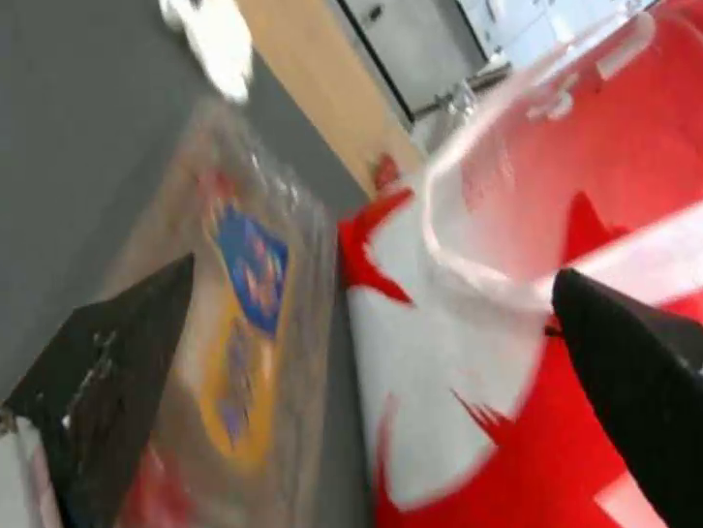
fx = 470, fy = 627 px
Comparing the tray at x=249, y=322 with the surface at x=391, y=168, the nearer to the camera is the tray at x=249, y=322.
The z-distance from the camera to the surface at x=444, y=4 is 297 cm.
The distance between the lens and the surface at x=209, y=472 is 22 cm.
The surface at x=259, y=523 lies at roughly 23 cm from the camera.
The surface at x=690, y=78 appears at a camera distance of 22 cm.
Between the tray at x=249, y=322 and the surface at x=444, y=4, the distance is 302 cm.
